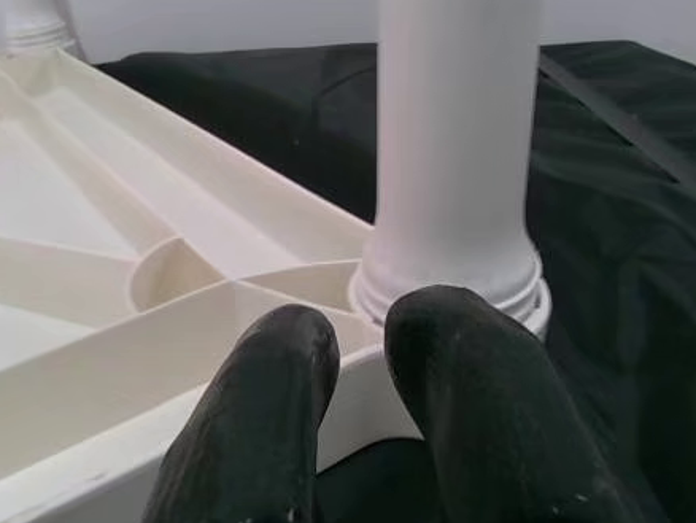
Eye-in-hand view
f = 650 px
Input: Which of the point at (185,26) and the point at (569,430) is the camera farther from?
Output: point at (185,26)
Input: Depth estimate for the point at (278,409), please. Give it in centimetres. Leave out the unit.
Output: 6.7
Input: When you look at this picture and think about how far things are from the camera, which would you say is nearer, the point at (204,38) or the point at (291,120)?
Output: point at (291,120)
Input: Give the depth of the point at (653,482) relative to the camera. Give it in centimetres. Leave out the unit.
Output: 14.9
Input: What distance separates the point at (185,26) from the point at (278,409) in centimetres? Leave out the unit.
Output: 48.4
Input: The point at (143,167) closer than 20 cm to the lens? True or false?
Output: false
